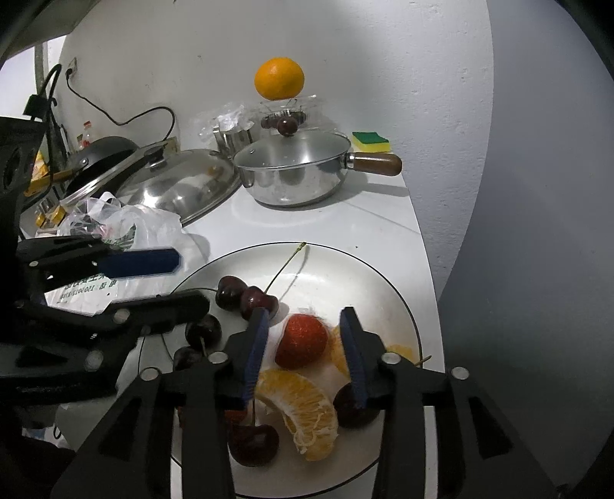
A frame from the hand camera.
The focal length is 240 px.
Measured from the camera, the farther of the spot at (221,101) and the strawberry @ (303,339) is the spot at (221,101).
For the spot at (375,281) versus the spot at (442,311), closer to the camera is the spot at (375,281).
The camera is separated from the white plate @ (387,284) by 154 mm.
